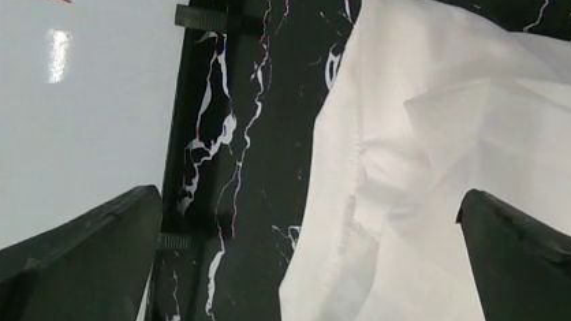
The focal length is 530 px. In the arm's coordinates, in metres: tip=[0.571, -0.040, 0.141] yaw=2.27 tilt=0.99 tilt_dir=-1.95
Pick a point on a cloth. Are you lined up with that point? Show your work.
Cloth: at (536, 168)
Going straight down, the gripper lands at: (448, 171)
Error right in the picture ~ 0.036 m
Error up in the picture ~ 0.004 m
Picture right, in the arm's axes = (cos(yaw), sin(yaw)) = (cos(2.27), sin(2.27)) = (-0.644, 0.765)
Picture up, in the arm's axes = (-sin(yaw), cos(yaw)) = (-0.765, -0.644)
Move = error right * picture right + error up * picture up = 0.036 * (-0.644, 0.765) + 0.004 * (-0.765, -0.644) = (-0.026, 0.025) m
Goal = tip + move = (0.571, -0.040) + (-0.026, 0.025) = (0.545, -0.015) m
Length of the move = sqrt((-0.026)**2 + 0.025**2) = 0.036 m
Lined up (within 0.02 m)? 0.036 >= 0.02, so no
